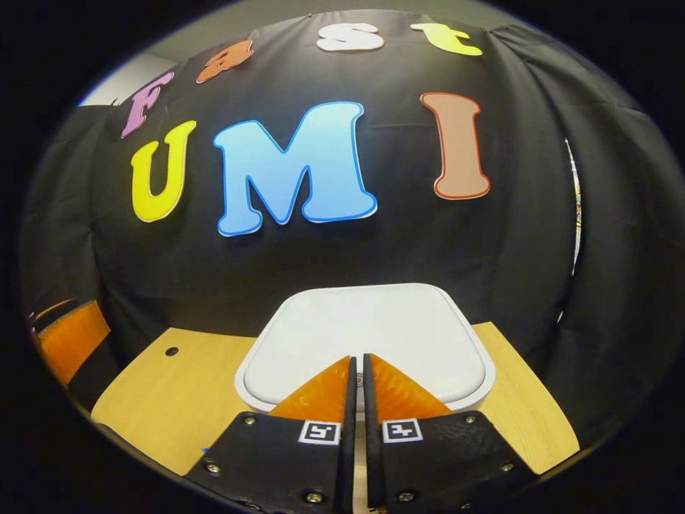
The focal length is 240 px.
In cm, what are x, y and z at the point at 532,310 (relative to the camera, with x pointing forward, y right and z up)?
(52.2, 57.8, -16.8)

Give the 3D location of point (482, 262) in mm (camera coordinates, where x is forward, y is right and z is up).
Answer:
(517, 352, -7)

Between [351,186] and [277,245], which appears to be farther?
[277,245]

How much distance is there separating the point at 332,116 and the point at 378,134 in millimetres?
100

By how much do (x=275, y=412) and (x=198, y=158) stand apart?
0.59m

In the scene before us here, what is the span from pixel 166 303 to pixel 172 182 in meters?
0.44

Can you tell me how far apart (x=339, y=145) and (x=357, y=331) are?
1.227 ft

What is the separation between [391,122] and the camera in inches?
15.18

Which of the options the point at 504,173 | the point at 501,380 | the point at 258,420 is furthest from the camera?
the point at 504,173

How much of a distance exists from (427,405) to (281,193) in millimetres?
451

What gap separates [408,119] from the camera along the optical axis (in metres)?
0.38

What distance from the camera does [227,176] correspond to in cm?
43.8

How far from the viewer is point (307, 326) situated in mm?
220

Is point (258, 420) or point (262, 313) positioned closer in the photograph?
point (258, 420)

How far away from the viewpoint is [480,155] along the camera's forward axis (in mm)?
414

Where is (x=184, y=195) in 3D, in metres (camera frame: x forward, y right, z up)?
(0.467, -0.391, 0.183)

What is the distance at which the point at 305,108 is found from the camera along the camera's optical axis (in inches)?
15.14

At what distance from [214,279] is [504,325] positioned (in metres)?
0.85

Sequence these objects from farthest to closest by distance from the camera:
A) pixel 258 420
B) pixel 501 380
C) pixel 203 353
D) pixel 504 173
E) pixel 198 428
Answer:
pixel 203 353, pixel 504 173, pixel 501 380, pixel 198 428, pixel 258 420

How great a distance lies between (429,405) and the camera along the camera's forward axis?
7.4cm

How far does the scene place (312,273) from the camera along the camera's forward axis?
0.51 metres

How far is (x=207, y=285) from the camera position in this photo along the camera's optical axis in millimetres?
552

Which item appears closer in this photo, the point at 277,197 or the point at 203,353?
the point at 277,197
